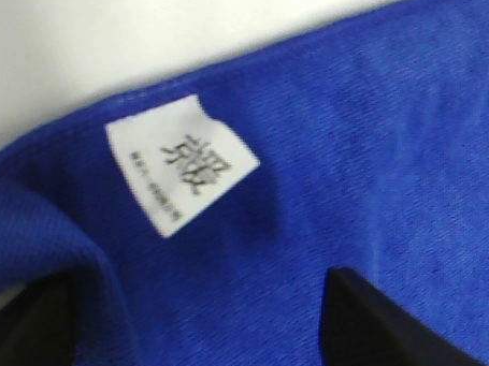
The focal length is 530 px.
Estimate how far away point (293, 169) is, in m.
0.145
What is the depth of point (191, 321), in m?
0.136
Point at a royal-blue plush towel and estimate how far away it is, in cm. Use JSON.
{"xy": [388, 122], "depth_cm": 15.6}
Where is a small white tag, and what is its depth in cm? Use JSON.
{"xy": [178, 156], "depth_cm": 11.9}
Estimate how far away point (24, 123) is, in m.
0.116
